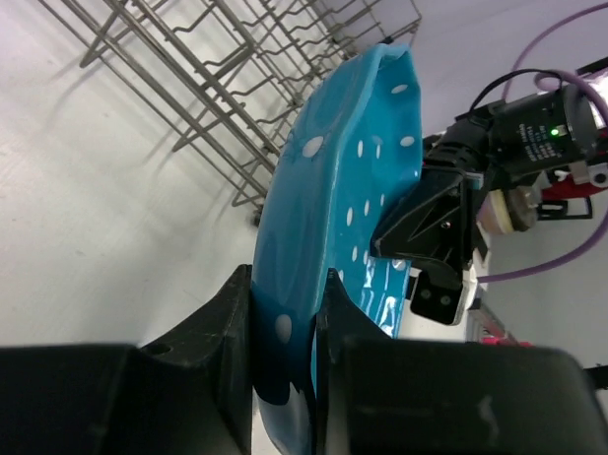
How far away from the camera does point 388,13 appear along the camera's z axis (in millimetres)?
717

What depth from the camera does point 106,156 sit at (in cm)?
37.9

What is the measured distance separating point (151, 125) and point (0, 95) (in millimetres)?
132

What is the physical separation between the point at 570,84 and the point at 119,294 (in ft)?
1.366

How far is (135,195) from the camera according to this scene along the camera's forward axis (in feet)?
1.287

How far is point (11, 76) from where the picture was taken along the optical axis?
1.096 ft

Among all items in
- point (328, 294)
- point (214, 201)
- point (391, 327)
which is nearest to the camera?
point (328, 294)

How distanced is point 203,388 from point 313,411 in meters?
0.054

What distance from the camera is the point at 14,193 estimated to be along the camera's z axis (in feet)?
1.041

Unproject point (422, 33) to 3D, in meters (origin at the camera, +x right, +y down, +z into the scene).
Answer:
(0.224, -0.367, 0.730)

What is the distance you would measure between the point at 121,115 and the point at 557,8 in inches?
26.83

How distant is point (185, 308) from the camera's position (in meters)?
0.406

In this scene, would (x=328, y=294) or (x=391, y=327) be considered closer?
(x=328, y=294)

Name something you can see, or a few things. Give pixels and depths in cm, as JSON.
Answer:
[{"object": "blue plate", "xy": [329, 179], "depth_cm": 11.1}]

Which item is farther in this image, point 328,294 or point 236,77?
point 236,77

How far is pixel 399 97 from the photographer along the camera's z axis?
0.210m

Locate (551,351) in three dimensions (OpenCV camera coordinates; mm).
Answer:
(22, 11, 34)

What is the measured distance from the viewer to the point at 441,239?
10.70 inches
